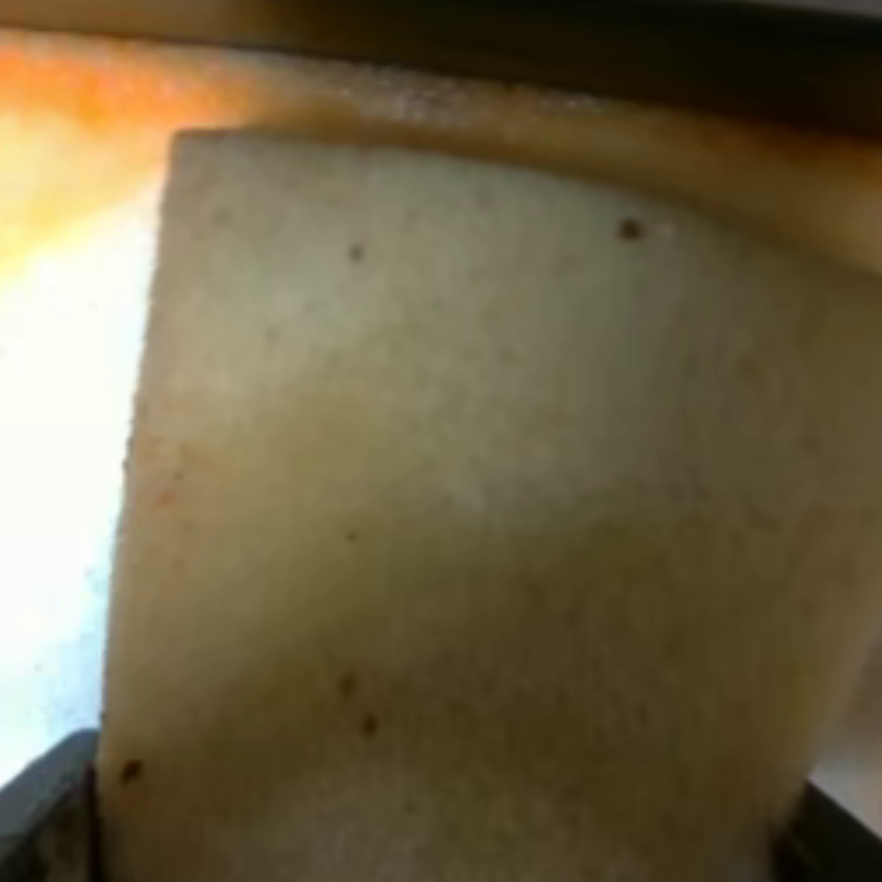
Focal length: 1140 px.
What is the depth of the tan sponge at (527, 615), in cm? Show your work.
Actual size ≈ 5.2 cm
Endpoints: (118, 560), (860, 661)
Size in pixels = √((860 − 118)² + (661 − 560)²) = 749 px
Depth = focal length × actual size / size in pixels = 1140 × 5.2 / 749 = 7.9 cm
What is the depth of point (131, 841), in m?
0.082
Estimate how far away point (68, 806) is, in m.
0.080
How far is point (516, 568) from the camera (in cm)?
7.7
